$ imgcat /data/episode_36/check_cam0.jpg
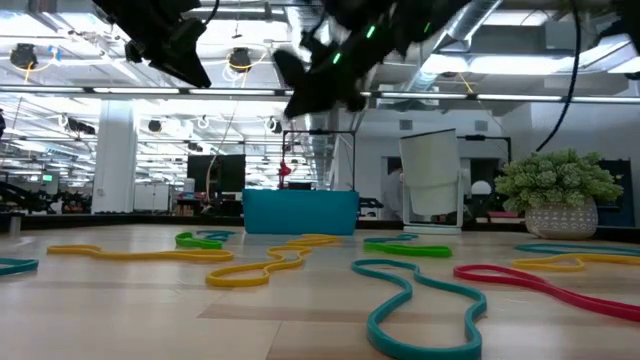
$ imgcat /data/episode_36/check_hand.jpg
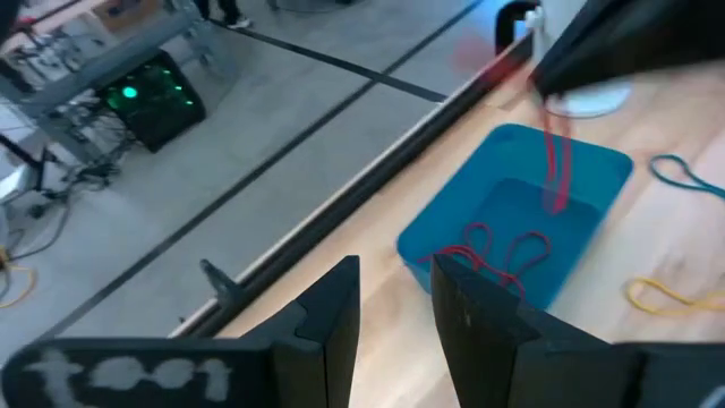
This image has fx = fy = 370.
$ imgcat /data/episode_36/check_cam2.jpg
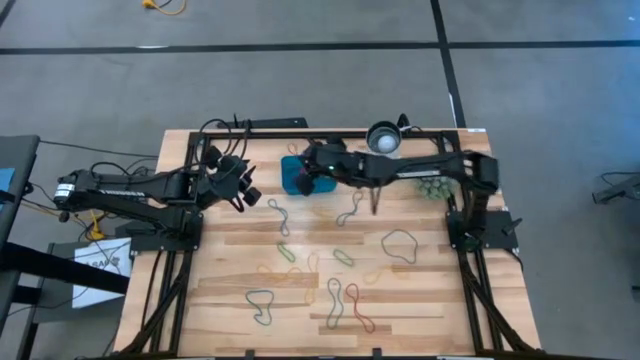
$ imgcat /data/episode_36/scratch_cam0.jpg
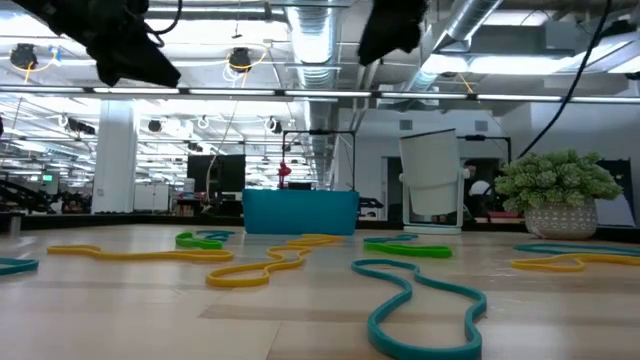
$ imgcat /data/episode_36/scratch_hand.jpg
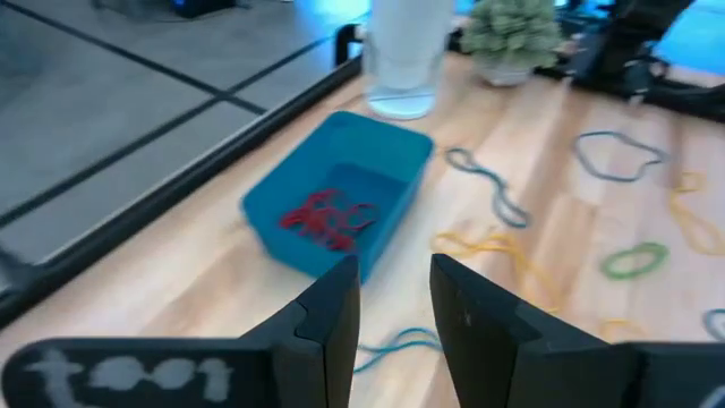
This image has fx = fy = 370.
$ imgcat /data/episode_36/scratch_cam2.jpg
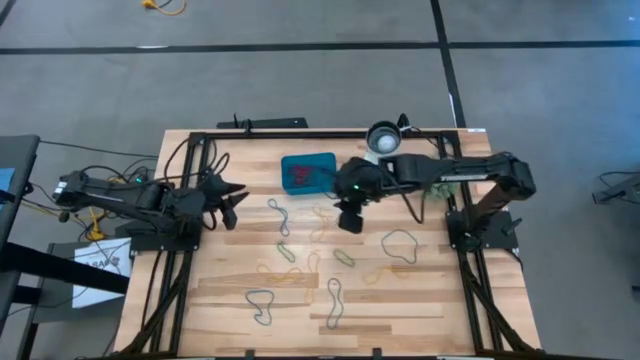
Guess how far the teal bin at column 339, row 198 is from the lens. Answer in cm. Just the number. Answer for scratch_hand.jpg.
41.8
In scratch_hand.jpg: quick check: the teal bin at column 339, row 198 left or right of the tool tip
left
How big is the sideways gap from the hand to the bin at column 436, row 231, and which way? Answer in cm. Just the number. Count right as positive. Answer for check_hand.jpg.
5.8
